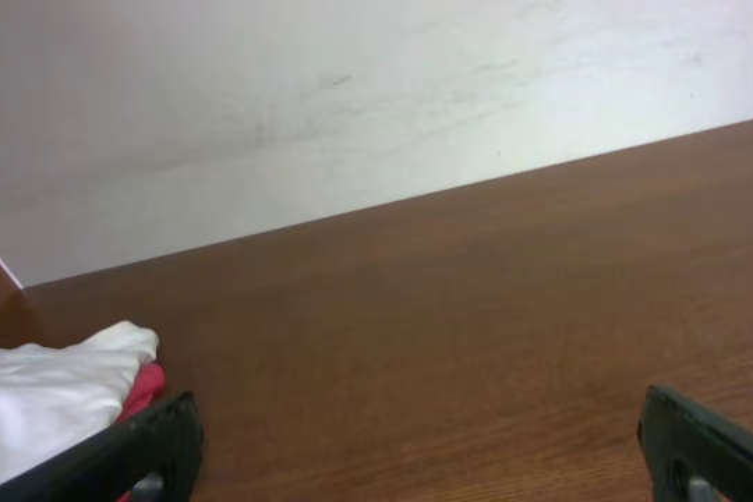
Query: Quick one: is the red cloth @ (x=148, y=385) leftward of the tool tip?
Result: Yes
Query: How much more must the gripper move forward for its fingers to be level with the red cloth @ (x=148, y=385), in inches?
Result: 8.2 inches
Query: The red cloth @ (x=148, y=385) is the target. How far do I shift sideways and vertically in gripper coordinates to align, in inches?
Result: Left 8.8 inches / down 7.3 inches
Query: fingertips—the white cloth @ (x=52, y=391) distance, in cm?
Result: 32.9 centimetres
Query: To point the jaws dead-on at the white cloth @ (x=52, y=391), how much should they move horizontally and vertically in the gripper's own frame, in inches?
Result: Left 9.8 inches / down 5.7 inches
